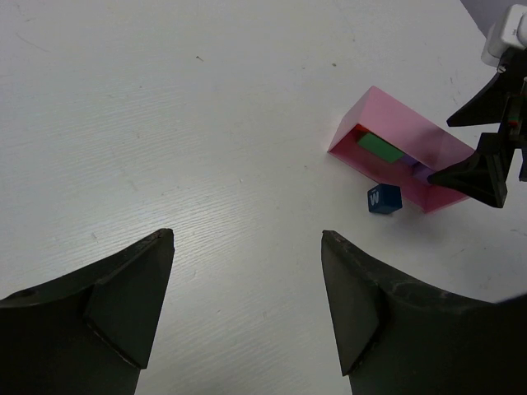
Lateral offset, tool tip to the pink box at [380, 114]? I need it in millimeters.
Probably 150 mm to the right.
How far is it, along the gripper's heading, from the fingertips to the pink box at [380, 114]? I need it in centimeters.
24 cm or so.
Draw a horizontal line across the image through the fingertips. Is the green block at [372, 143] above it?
Yes.
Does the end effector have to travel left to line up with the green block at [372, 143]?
no
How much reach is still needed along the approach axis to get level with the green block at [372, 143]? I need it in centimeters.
25 cm ahead.
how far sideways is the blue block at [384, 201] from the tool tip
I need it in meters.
Approximately 0.16 m to the right.
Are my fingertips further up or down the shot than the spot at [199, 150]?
In the shot, the fingertips appear further down.
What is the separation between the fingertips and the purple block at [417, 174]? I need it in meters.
It measures 0.39 m.
